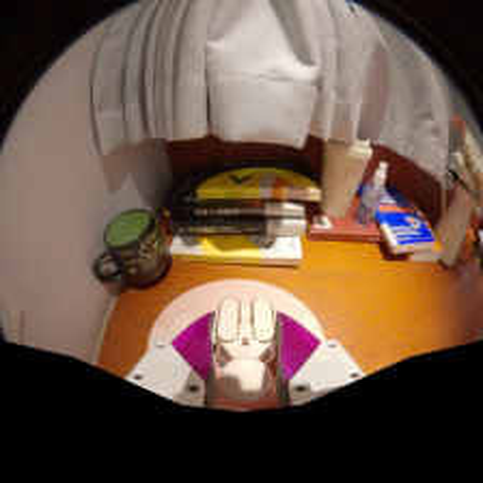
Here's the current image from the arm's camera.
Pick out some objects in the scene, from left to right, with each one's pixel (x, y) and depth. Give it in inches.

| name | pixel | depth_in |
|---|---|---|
| black mug | [134, 240] | 8.3 |
| book | [182, 201] | 12.4 |
| book | [218, 249] | 11.7 |
| book | [244, 225] | 11.5 |
| book | [266, 180] | 12.1 |
| book | [320, 225] | 12.8 |
| beige tumbler | [343, 167] | 10.1 |
| clear spray bottle | [374, 192] | 10.3 |

